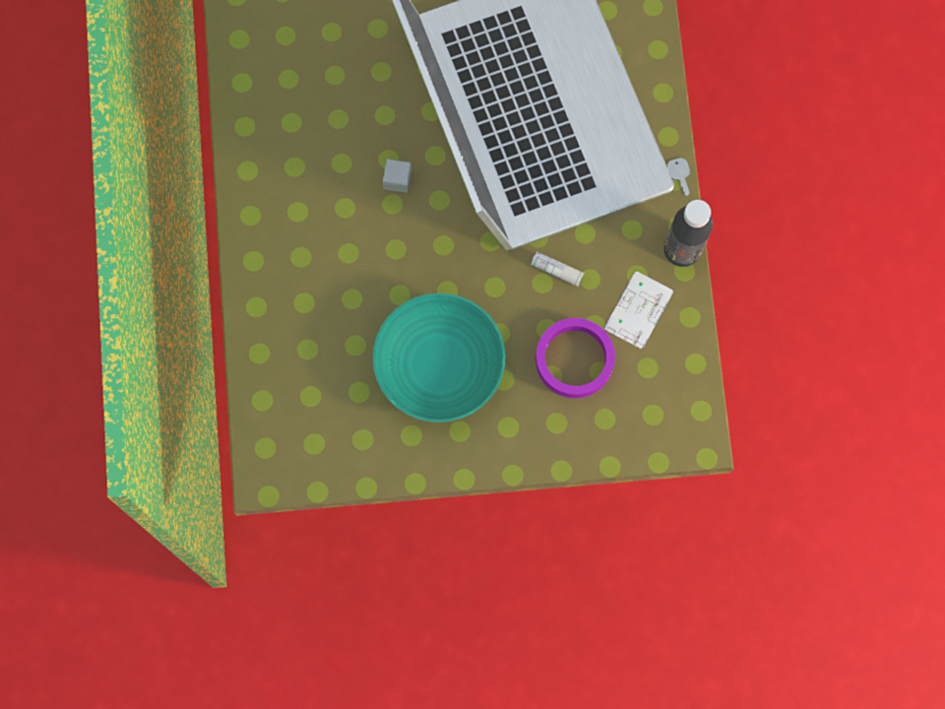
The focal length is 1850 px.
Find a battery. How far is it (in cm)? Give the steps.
Pixel: (557, 269)
Edges: (534, 258), (581, 280)
Apparent size = sqrt((581 - 534)^2 + (280 - 258)^2) = 52 px
Physical size ≈ 6.5 cm
Distance = focal length * physical size / apparent size = 1850 * 6.5 / 52 = 231.2 cm
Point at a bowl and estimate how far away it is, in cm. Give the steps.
Pixel: (439, 357)
Edges: (373, 357), (504, 357)
Apparent size = 504 - 373 = 131 px
Physical size ≈ 16.0 cm
Distance = focal length * physical size / apparent size = 1850 * 16.0 / 131 = 226.0 cm
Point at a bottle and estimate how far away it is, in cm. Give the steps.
Pixel: (688, 233)
Edges: (672, 225), (707, 241)
Apparent size = sqrt((707 - 672)^2 + (241 - 225)^2) = 38 px
Physical size ≈ 4.6 cm
Distance = focal length * physical size / apparent size = 1850 * 4.6 / 38 = 223.9 cm
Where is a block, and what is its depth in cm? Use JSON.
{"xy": [397, 175], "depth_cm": 232.1}
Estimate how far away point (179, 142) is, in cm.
277.6
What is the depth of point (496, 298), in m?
2.317
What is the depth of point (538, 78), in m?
2.372
